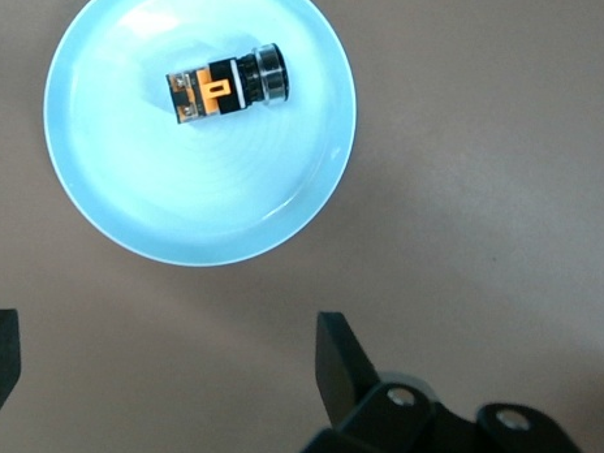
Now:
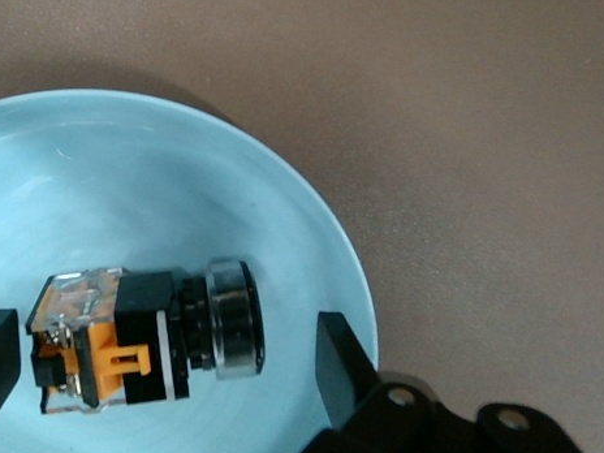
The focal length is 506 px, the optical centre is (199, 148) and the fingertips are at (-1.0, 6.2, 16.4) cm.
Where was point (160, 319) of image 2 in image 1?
[232, 64]
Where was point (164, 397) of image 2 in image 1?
[240, 108]
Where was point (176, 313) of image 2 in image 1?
[240, 64]
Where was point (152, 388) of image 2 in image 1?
[233, 104]
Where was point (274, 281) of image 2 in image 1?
[294, 62]
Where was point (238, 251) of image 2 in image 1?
[271, 42]
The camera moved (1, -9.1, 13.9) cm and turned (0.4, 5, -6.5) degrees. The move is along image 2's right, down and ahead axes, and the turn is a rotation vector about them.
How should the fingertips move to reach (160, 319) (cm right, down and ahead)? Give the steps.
Same point in image 1: (232, 64)
Lens distortion: small
With the camera's turn undone = (232, 64) rotated by (-0.4, -5, 6.5) degrees = (197, 70)
Shift in y = 70 - 319 = -249 px
Pixels from centre = 70 - 148 = -78 px
Depth = (focal length * move down - pixels from centre * move ahead) / shift = (506 * (-9.1) - (-78) * 13.9) / (-249) = (-4604.6 - (-1084.2)) / (-249) = -3520.4 / (-249) = 14.1 cm
Right of the camera = (x - centre x) * depth / focal length = (160 - 199) * 14.1 / 506 = -1.1 cm
Down from the camera = (y - centre y) * depth / focal length = (319 - 148) * 14.1 / 506 = 4.8 cm
Offset = (right, down, depth) - fingertips = (-1.1, 4.8, 14.1) - (-1.0, 6.2, 16.4) = (-0.1, -1.4, -2.3) cm
Between the fingers? maybe
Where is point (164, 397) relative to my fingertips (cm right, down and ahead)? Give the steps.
Same point in image 1: (240, 108)
Lens distortion: small
With the camera's turn undone = (240, 108) rotated by (-0.4, -5, 6.5) degrees = (200, 114)
Shift in y = 114 - 397 = -283 px
Pixels from centre = 114 - 148 = -34 px
Depth = (focal length * move down - pixels from centre * move ahead) / shift = (506 * (-9.1) - (-34) * 13.9) / (-283) = (-4604.6 - (-472.6)) / (-283) = -4132 / (-283) = 14.6 cm
Right of the camera = (x - centre x) * depth / focal length = (164 - 199) * 14.6 / 506 = -1.0 cm
Down from the camera = (y - centre y) * depth / focal length = (397 - 148) * 14.6 / 506 = 7.2 cm
Offset = (right, down, depth) - fingertips = (-1.0, 7.2, 14.6) - (-1.0, 6.2, 16.4) = (0.0, 1.0, -1.8) cm
Between the fingers? yes
